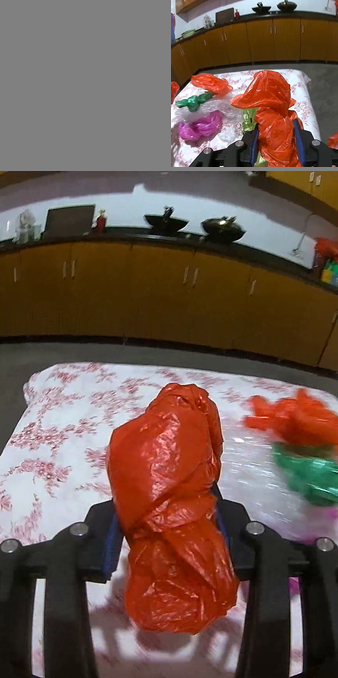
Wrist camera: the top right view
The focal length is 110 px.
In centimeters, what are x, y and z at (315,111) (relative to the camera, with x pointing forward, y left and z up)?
(81.2, -51.5, -23.6)

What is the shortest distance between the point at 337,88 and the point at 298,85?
40.24 inches

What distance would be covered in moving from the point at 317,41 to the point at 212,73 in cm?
175.5

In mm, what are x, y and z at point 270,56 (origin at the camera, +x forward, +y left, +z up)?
(1624, -229, 412)

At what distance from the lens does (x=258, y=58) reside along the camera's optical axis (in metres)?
1.688

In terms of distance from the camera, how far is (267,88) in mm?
97

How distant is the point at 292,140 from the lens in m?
0.081

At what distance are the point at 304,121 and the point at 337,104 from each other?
2.931ft

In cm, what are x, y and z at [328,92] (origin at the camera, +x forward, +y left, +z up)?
(96.1, -76.2, -8.4)

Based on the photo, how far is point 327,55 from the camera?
1369 millimetres

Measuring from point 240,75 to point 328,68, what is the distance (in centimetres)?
149.0

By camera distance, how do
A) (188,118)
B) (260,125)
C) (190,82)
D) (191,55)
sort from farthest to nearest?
(191,55) > (190,82) > (188,118) > (260,125)

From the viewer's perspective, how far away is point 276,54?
1587 millimetres

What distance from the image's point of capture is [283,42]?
4.802ft

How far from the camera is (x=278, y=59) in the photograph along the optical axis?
64.19 inches

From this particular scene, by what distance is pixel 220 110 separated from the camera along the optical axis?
0.213 meters

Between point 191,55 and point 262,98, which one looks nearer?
point 262,98

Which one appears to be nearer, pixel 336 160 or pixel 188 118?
pixel 336 160

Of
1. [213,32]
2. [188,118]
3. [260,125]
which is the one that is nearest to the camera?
[260,125]

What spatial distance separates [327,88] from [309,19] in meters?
0.956

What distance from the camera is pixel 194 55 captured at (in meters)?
1.855

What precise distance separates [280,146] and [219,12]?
95.37 inches

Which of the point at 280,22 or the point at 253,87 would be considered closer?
the point at 253,87
